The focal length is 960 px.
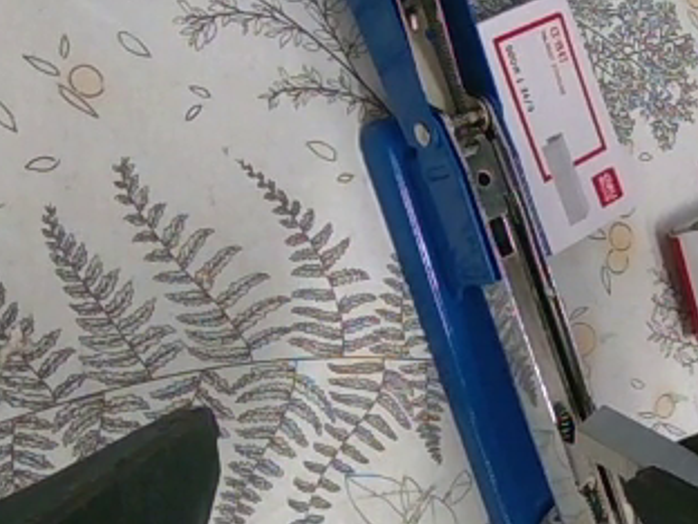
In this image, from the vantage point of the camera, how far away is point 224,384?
9.49 inches

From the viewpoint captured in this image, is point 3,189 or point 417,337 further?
point 417,337

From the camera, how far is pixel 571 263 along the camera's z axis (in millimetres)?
289

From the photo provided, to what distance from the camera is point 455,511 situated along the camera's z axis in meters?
0.268

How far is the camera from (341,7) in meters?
0.258

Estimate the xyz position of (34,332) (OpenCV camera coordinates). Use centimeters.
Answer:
(-6.7, 1.6, 22.3)

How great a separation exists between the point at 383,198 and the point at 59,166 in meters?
0.080

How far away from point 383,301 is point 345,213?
0.025 metres

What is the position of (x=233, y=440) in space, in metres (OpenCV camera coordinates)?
(-0.027, 0.044, 0.242)

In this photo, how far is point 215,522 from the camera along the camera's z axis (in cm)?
23.8

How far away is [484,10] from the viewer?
0.914ft

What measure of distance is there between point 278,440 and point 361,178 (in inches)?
2.81

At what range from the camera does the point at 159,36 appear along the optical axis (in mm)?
238

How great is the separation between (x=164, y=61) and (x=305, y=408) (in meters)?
0.091

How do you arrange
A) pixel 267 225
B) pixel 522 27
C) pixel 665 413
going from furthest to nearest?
pixel 665 413 > pixel 522 27 > pixel 267 225

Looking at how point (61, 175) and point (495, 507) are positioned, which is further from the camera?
point (495, 507)

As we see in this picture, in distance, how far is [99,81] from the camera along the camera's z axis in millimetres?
231

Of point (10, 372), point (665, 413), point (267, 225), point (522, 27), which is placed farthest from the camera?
point (665, 413)

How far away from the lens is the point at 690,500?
21.4 centimetres

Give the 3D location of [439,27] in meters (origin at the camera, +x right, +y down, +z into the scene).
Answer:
(0.023, -0.058, 0.242)

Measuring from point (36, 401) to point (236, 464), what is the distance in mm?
48

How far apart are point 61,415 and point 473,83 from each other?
0.125 metres

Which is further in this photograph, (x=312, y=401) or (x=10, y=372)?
(x=312, y=401)
